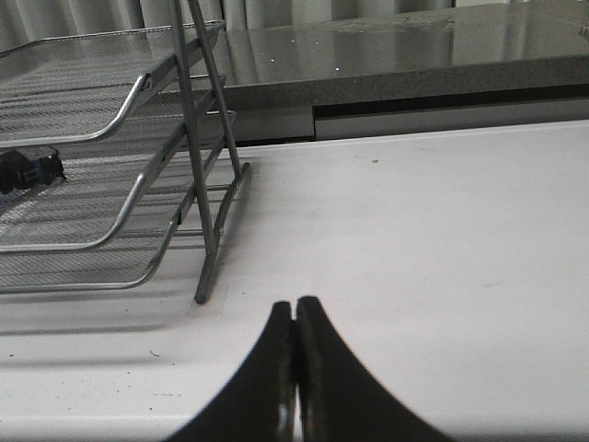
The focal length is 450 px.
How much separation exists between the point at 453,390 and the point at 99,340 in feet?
0.889

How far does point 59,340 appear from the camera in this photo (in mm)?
376

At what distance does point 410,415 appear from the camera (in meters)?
0.064

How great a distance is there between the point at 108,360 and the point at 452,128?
1.824 ft

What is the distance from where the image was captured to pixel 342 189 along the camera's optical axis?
553mm

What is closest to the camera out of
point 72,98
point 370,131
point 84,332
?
point 84,332

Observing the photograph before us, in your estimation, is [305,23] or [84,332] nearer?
[84,332]

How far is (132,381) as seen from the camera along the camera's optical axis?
0.331m

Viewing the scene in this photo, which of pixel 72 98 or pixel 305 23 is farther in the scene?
pixel 305 23

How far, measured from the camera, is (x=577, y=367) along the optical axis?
30.2 cm

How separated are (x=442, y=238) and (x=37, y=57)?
0.548 metres

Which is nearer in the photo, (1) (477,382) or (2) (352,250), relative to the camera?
(1) (477,382)

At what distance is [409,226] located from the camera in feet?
1.531

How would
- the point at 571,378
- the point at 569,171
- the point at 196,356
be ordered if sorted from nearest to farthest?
the point at 571,378 → the point at 196,356 → the point at 569,171

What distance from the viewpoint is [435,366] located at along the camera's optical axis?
1.035 ft

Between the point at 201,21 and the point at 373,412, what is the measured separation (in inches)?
17.66

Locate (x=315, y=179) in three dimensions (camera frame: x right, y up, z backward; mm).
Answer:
(30, 40, -582)

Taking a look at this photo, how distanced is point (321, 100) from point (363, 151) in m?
0.101

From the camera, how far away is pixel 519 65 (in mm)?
623

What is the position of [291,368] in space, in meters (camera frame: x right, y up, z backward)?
(0.000, -0.028, -0.082)

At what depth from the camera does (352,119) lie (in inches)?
26.96

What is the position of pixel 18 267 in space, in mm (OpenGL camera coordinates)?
(-277, -58, -464)

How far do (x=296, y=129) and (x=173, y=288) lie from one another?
36.5 centimetres
